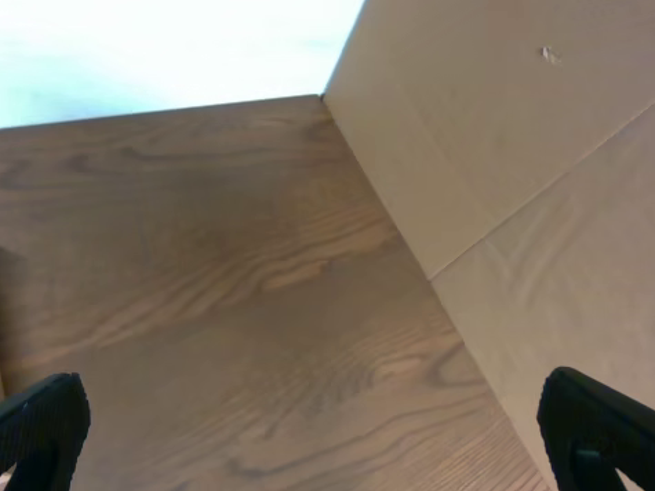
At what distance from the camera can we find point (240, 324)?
603 millimetres

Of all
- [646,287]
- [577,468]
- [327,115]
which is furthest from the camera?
[327,115]

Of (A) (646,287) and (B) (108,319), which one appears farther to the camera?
(B) (108,319)

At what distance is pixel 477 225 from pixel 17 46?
0.640 metres

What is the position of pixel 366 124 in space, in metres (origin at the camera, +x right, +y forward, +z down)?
(0.067, 0.790, -0.212)

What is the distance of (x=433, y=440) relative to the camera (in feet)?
2.055

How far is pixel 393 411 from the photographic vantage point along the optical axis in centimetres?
62.4

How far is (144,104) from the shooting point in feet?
2.295

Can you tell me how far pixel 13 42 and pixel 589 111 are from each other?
2.175 ft

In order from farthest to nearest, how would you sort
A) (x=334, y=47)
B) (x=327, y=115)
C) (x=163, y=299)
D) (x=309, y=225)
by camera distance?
(x=327, y=115)
(x=334, y=47)
(x=309, y=225)
(x=163, y=299)

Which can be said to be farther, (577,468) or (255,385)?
(255,385)

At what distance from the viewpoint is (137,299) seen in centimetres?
56.8

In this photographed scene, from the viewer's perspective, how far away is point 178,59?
65.5cm

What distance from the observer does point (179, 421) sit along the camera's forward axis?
0.520 m

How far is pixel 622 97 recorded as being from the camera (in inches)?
17.56

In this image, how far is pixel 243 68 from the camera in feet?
2.404

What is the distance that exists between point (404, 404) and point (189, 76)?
1.945 ft

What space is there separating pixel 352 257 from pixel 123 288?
0.344 meters

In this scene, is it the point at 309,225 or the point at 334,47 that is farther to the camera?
the point at 334,47

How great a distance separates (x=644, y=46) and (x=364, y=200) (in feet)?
1.470

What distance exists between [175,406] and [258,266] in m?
0.221

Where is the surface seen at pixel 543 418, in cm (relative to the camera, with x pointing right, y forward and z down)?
(4.6, 9.8, 3.7)

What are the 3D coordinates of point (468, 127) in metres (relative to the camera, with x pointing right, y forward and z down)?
(0.189, 0.610, -0.159)
